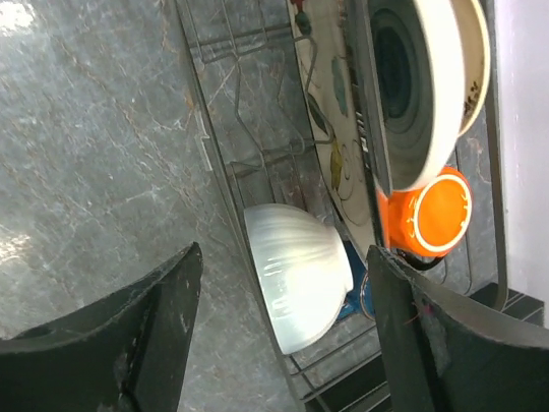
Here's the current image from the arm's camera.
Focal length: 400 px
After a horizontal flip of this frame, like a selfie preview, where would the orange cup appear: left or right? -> left
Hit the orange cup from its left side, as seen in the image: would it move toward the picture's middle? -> no
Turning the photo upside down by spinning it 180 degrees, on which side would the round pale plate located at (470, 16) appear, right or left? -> left
